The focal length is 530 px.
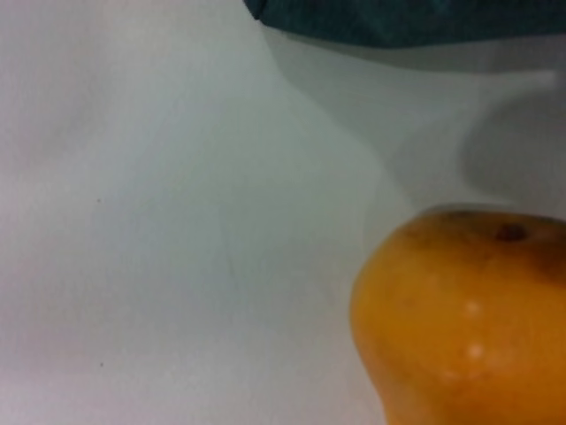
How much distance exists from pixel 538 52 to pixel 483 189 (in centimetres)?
5.1

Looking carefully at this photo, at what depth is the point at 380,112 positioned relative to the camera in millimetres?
194

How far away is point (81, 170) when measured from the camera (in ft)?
0.665

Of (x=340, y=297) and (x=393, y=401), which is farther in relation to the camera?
(x=340, y=297)

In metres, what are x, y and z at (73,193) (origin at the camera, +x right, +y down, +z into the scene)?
(-0.081, -0.008, 0.202)

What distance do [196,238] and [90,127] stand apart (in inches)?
2.29

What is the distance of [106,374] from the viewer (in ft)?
0.648

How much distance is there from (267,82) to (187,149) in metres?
0.039

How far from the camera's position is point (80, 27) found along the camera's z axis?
20.5cm

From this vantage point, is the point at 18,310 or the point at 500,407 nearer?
the point at 500,407

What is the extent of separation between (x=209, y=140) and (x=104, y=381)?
9.6cm

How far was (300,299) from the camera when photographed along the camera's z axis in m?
0.194

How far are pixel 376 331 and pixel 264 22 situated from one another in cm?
11.6

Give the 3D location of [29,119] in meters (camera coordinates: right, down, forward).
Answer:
(-0.098, -0.036, 0.205)

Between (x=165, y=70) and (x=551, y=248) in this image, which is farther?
(x=165, y=70)

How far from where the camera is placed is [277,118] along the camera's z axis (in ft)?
0.648

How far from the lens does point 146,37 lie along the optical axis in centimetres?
20.3

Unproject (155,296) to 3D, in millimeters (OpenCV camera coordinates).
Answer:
(-49, 30, 198)

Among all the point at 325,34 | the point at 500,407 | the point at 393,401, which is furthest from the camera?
the point at 325,34

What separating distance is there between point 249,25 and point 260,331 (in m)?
0.113

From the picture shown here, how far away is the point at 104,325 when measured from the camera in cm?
19.9

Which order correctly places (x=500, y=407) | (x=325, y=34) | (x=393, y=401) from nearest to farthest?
(x=500, y=407)
(x=393, y=401)
(x=325, y=34)

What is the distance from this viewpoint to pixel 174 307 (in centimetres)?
19.7
